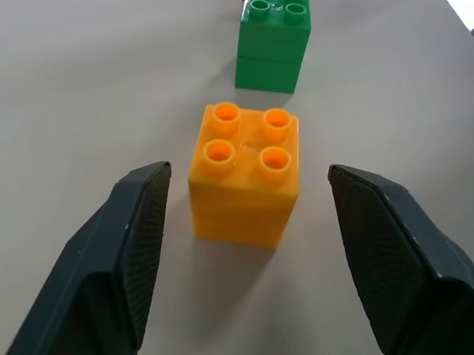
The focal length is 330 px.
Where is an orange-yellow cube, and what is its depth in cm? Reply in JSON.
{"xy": [242, 180], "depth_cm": 9.5}
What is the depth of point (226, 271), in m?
0.111
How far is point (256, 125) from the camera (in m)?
0.108
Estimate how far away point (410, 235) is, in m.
0.063
